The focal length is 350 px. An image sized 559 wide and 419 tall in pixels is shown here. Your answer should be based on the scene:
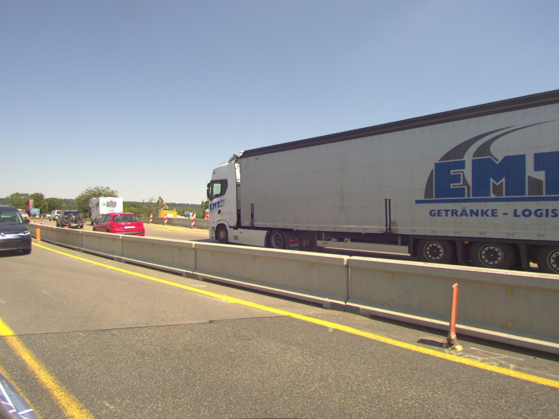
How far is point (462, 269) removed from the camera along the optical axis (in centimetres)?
405

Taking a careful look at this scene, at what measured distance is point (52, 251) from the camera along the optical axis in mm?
14561

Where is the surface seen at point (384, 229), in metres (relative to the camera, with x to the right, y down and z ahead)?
(3.00, 0.57, 10.01)

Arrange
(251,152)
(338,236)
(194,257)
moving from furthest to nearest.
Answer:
(251,152) → (338,236) → (194,257)

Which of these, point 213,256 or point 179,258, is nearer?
point 213,256

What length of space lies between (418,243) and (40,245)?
17431 mm

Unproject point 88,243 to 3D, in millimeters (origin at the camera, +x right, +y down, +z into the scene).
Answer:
(-7040, 1210, 12721)

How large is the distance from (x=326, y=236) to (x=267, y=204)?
2.77 metres

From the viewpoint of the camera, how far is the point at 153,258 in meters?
9.19

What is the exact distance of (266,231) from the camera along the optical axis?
14784mm

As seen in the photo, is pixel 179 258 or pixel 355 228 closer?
pixel 179 258

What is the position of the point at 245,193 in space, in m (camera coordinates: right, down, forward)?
(-1.43, -0.66, 14.52)

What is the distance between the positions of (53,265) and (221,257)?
21.6 feet

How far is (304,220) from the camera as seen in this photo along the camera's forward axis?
12.1 m

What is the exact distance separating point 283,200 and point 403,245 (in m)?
4.46

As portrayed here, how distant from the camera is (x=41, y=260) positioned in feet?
38.1

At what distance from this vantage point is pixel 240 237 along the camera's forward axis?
48.6ft

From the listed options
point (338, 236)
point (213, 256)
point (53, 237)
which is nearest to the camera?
point (213, 256)

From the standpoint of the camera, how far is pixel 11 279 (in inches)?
317

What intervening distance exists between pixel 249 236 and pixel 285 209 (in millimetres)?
2431

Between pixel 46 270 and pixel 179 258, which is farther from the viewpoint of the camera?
pixel 46 270

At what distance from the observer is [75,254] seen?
521 inches

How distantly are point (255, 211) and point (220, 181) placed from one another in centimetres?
307
